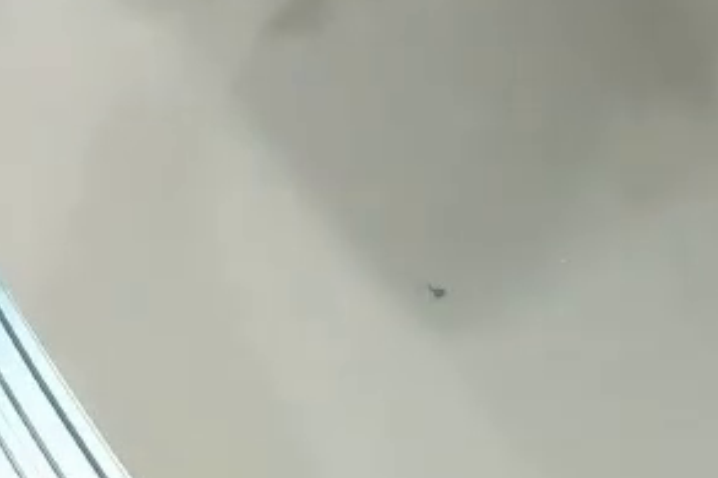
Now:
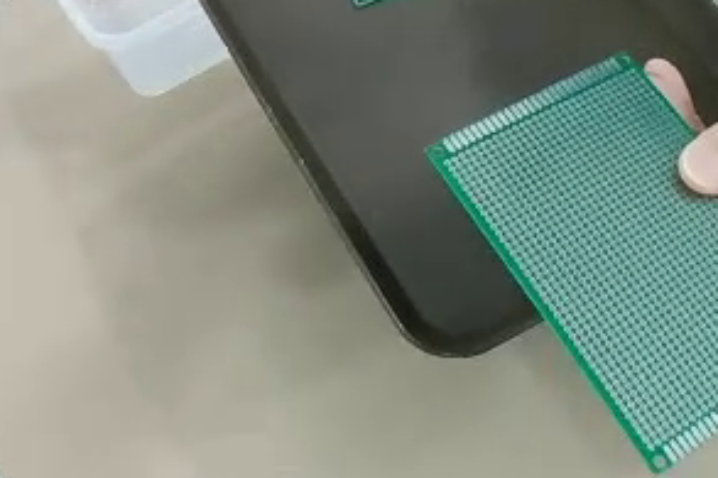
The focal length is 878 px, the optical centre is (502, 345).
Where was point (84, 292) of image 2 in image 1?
[103, 79]
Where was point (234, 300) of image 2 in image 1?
[304, 38]
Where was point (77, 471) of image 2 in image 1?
[137, 317]
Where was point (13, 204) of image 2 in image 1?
out of view
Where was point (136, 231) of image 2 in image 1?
out of view
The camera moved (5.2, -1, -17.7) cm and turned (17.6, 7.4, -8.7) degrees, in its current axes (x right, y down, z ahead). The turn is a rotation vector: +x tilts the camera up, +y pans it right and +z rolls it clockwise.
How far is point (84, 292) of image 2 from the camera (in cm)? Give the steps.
Match in image 1: (103, 79)
Lens distortion: too large to triangulate
Depth ≈ 63.0 cm
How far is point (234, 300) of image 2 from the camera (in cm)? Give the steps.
Match in image 1: (304, 38)
Lens distortion: too large to triangulate
Depth ≈ 63.2 cm
